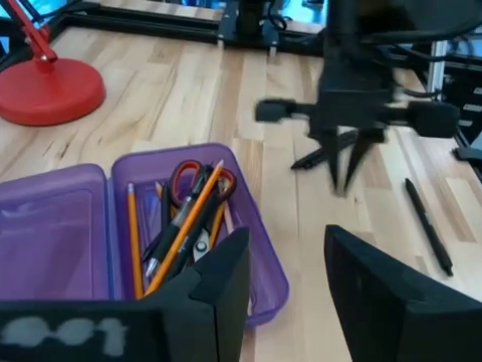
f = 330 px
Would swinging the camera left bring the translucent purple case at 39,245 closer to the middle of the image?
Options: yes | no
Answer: yes
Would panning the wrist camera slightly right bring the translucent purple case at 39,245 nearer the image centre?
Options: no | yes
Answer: no
